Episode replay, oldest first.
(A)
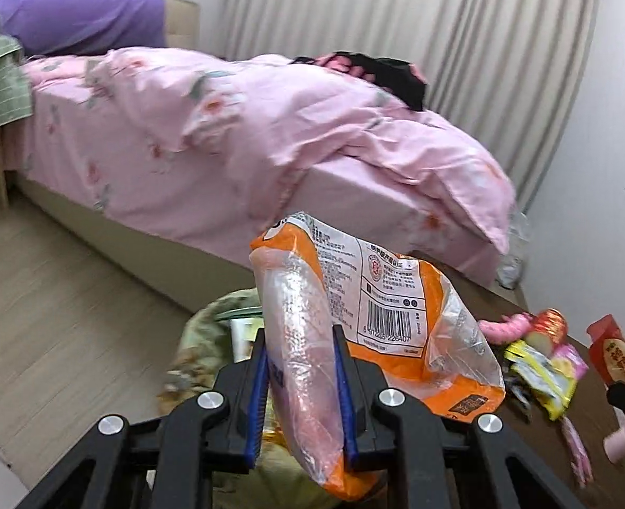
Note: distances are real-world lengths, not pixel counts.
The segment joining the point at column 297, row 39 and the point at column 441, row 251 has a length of 222 cm.
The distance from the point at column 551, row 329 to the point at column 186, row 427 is 52 cm.
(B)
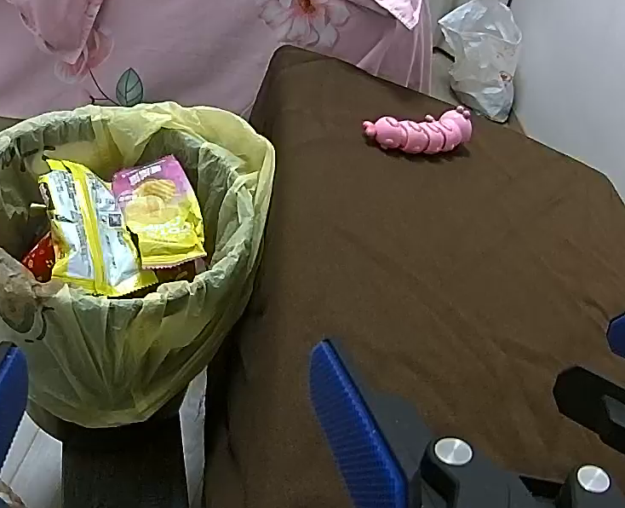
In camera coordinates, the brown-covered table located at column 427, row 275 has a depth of 38 cm.
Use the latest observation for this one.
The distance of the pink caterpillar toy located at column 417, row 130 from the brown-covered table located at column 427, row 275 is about 17 cm.
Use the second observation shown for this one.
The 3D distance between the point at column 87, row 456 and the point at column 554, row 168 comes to 64 cm.
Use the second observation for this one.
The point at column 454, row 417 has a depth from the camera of 30 cm.
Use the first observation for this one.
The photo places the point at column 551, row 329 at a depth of 39 cm.
